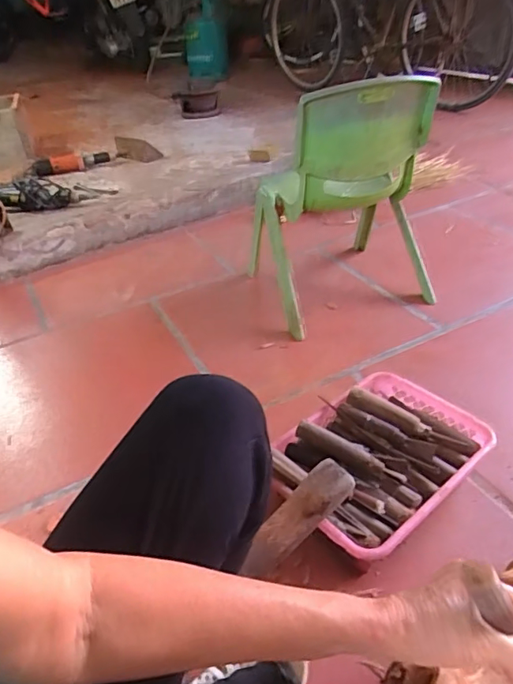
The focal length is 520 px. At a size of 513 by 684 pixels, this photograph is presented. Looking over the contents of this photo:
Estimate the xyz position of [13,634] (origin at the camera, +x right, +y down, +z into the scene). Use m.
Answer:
(-0.131, 0.157, 0.277)

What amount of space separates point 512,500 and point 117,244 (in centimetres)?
129.0

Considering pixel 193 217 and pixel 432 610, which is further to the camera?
pixel 193 217

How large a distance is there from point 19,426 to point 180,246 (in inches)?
30.92

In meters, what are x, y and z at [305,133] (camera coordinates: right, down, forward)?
(0.093, -0.399, 0.987)

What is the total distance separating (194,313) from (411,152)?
620mm

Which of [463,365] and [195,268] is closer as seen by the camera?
[463,365]

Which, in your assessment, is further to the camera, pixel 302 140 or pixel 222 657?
pixel 302 140

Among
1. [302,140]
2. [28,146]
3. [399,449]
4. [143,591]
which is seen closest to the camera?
[143,591]

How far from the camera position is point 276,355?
1.13 meters

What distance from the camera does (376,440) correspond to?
2.636ft

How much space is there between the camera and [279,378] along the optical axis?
3.505 ft

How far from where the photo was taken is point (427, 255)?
137.1cm

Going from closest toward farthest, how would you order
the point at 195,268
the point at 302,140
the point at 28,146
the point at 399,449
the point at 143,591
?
the point at 143,591, the point at 399,449, the point at 302,140, the point at 195,268, the point at 28,146

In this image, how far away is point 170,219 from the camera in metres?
1.69

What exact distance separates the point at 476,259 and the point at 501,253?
8.4 centimetres

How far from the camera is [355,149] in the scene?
102.9cm

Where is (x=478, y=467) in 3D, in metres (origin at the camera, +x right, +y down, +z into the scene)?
(0.359, 0.202, 0.834)

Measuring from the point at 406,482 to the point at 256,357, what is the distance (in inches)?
18.92

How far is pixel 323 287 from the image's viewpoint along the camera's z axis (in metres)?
1.35

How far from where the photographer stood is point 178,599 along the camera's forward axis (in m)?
0.34

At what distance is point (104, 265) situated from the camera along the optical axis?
59.84 inches

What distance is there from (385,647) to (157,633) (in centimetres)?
16.1
